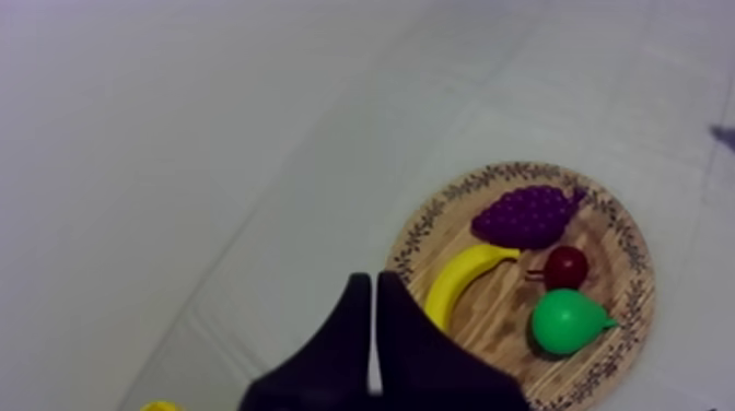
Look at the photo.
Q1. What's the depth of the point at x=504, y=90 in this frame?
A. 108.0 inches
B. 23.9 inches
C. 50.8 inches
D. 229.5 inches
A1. B

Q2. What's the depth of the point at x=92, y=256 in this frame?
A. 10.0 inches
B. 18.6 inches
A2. B

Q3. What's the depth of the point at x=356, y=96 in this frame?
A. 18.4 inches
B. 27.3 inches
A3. B

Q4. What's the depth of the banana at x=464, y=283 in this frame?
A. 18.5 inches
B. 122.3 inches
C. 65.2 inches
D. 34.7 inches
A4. A

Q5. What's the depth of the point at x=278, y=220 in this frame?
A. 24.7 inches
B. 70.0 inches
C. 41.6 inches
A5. A

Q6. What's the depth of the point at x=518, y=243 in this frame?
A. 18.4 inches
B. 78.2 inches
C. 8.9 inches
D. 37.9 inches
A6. A

